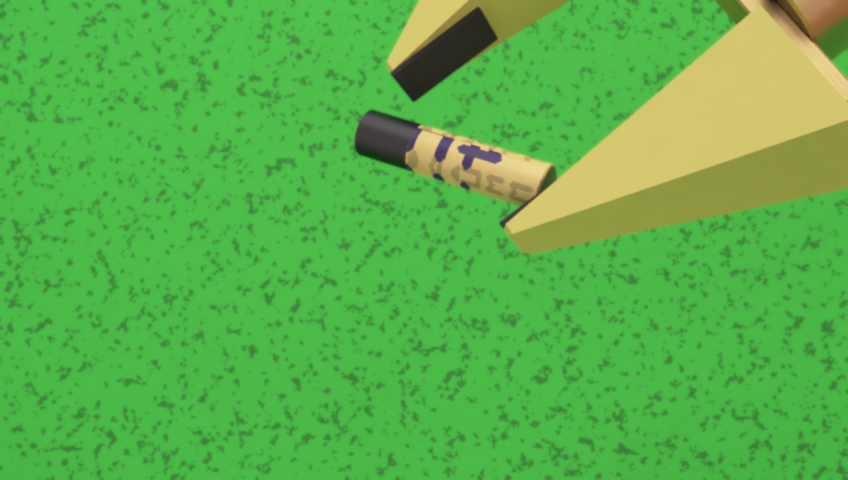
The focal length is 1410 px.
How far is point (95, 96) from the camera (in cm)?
51.1
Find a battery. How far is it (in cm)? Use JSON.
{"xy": [452, 158], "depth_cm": 29.7}
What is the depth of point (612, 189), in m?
0.278
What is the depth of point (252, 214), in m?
0.506
